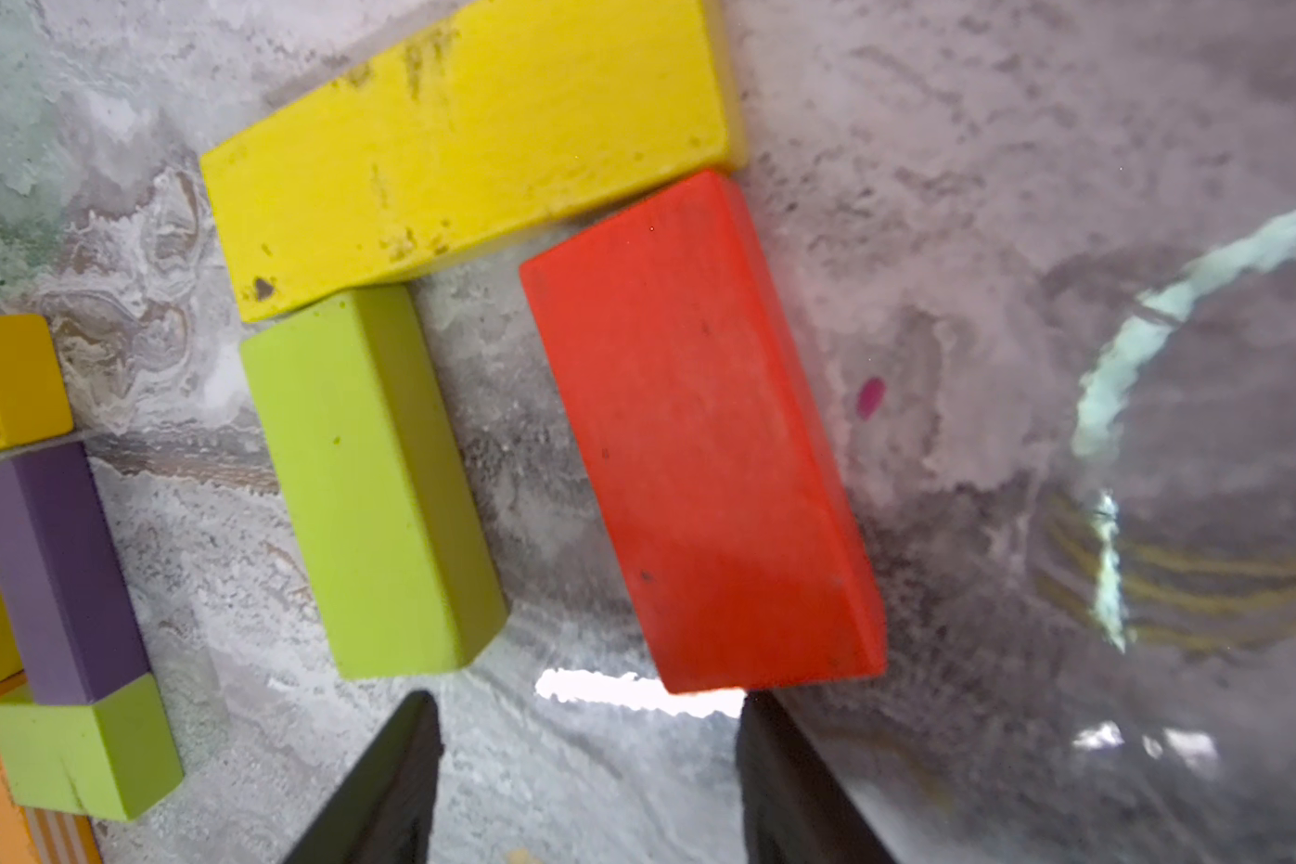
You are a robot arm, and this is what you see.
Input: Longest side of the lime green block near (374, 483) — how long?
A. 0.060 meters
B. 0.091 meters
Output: A. 0.060 meters
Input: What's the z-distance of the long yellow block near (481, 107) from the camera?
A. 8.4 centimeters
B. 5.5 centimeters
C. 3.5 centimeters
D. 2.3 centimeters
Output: A. 8.4 centimeters
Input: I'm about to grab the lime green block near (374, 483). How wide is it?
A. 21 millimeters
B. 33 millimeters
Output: B. 33 millimeters
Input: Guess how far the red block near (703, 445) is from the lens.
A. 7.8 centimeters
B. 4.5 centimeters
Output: A. 7.8 centimeters
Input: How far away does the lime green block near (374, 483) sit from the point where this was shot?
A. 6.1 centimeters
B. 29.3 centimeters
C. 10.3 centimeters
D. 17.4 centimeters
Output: C. 10.3 centimeters
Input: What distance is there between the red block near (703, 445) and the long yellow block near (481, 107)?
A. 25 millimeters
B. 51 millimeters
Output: B. 51 millimeters
